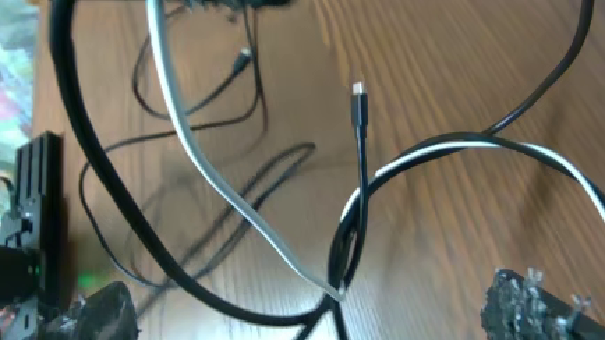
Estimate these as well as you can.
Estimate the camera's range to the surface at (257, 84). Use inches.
roughly 19.8 in
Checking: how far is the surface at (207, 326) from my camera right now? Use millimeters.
roughly 415 mm
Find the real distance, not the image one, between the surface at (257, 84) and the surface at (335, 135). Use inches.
roughly 4.9 in
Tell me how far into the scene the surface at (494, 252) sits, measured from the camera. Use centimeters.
roughly 33.9 cm
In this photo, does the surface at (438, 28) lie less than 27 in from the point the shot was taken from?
yes
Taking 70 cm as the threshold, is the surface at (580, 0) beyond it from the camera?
no
